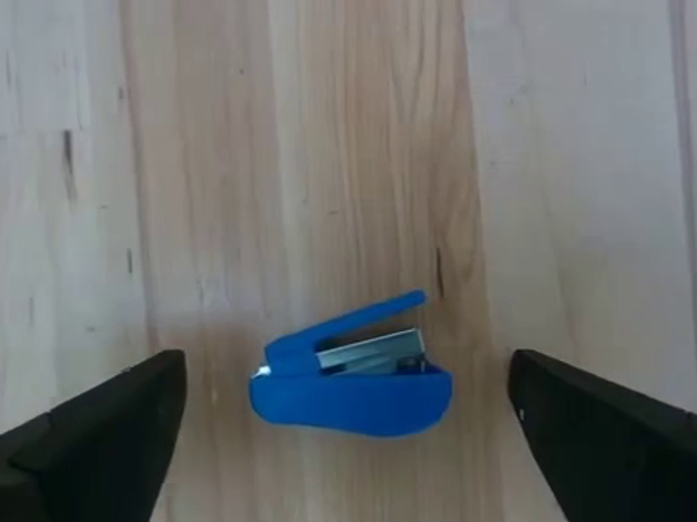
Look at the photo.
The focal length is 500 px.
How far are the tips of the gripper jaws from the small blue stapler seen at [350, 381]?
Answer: ~13 mm
